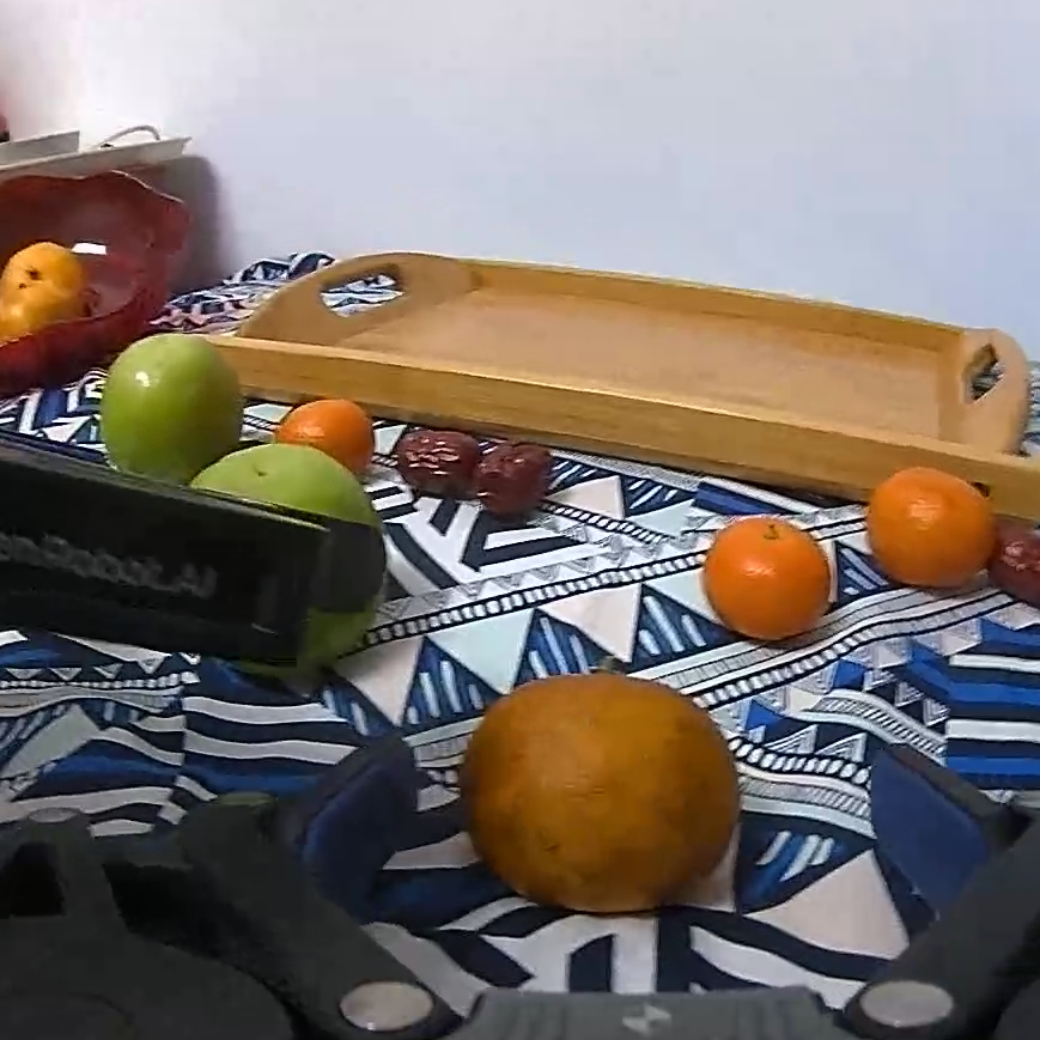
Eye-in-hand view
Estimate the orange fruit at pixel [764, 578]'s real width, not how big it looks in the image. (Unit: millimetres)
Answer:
about 34 millimetres
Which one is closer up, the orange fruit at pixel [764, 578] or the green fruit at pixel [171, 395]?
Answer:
the orange fruit
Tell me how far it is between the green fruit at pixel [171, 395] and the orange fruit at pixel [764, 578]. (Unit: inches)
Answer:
about 8.2 inches
